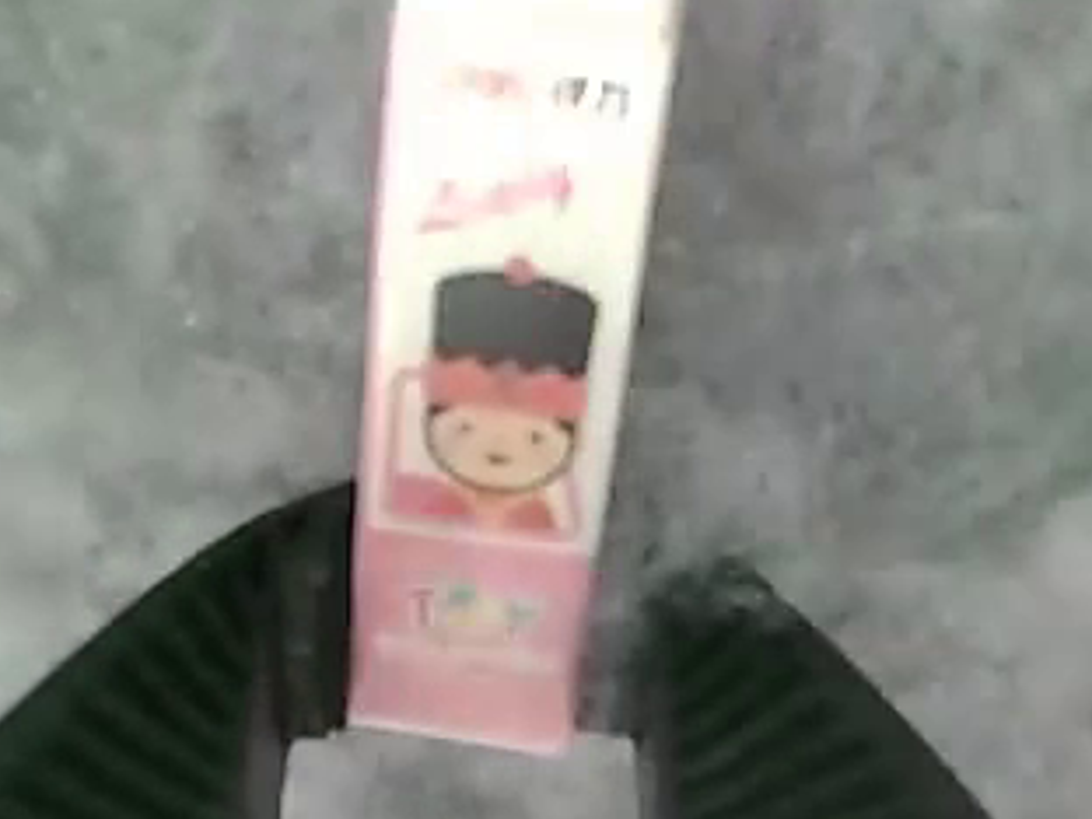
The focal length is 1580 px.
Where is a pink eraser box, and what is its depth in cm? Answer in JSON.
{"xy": [537, 19], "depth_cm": 9.9}
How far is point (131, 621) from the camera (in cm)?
11.2
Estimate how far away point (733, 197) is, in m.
0.123
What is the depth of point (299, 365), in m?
0.129
